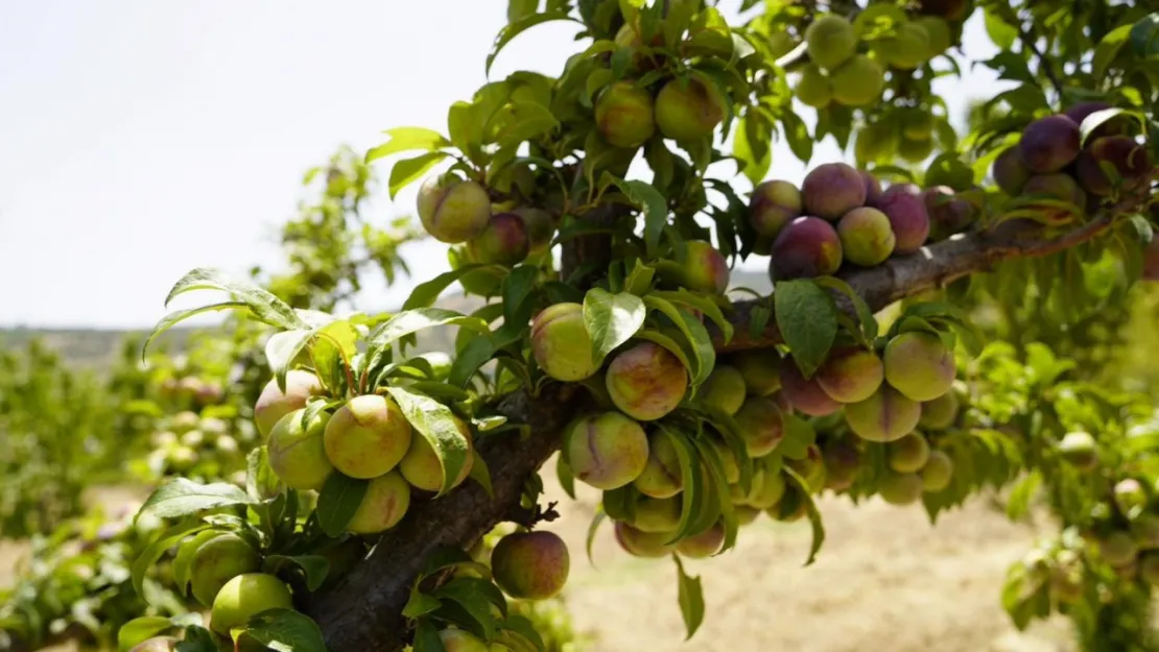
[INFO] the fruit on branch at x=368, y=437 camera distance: 656 mm
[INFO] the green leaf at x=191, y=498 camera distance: 714 mm
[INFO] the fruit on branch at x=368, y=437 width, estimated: 46 mm
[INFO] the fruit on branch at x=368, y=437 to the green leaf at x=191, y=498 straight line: 133 mm
